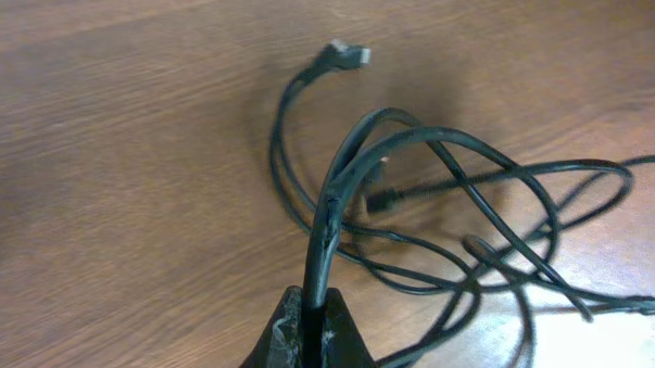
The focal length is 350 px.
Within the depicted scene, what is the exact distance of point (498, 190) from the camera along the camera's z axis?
33.9cm

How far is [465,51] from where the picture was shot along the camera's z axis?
389mm

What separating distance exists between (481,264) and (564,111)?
21.1cm

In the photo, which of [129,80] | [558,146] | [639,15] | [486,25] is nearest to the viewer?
[129,80]

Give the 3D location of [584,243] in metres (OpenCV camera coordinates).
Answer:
(0.246, 0.057, 0.338)

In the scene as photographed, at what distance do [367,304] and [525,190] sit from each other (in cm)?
19.4

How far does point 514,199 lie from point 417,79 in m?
0.151

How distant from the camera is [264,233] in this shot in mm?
284

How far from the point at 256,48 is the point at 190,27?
66mm

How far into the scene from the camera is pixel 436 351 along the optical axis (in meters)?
0.280

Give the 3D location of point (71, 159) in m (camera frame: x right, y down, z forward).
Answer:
(-0.203, -0.020, 0.273)

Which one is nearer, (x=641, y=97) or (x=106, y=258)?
(x=106, y=258)

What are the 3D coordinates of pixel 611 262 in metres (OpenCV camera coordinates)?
(0.269, 0.074, 0.337)

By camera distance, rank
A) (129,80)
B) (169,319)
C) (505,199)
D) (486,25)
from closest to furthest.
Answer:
1. (169,319)
2. (129,80)
3. (505,199)
4. (486,25)

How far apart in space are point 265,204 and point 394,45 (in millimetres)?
220

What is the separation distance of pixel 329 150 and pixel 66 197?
213mm

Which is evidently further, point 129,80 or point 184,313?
point 129,80

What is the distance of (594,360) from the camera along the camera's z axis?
0.303 metres

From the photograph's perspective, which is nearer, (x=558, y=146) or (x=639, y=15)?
(x=558, y=146)

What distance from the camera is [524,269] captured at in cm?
31.6

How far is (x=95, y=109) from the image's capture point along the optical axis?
0.951 ft

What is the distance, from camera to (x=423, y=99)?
35.7 centimetres

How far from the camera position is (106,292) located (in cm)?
24.9
